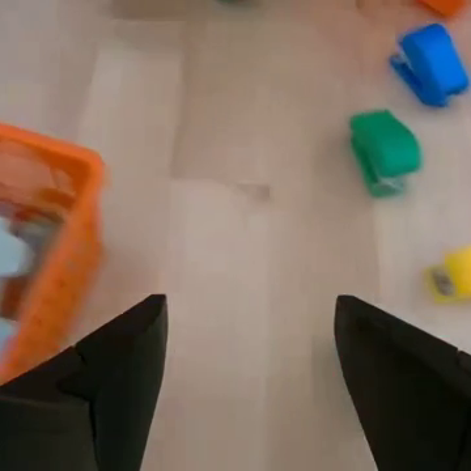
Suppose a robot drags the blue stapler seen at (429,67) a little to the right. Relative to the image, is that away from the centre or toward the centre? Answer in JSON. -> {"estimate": "away from the centre"}
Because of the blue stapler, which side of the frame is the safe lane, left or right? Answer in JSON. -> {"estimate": "left"}
